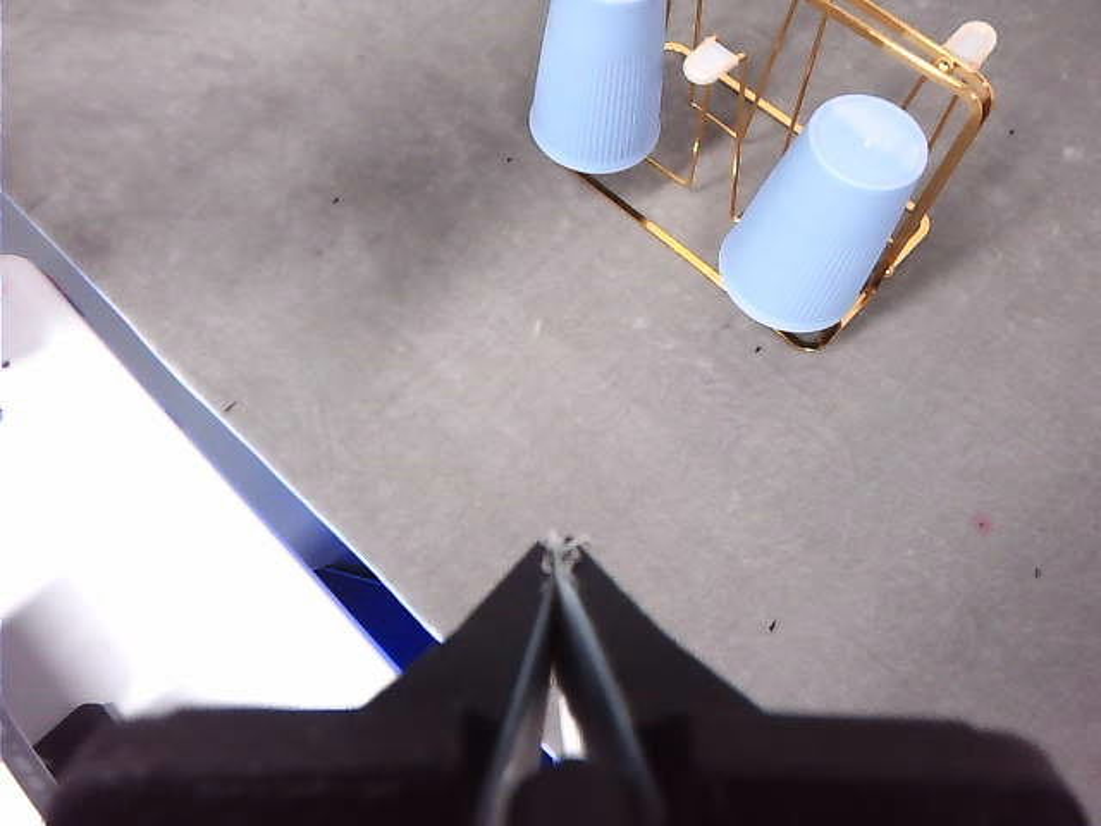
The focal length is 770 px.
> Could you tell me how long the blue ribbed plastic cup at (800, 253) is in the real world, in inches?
about 4.9 in
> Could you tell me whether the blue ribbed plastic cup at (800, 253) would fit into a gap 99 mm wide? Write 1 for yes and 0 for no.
1
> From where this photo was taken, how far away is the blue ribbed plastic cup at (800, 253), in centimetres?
about 38.4 cm
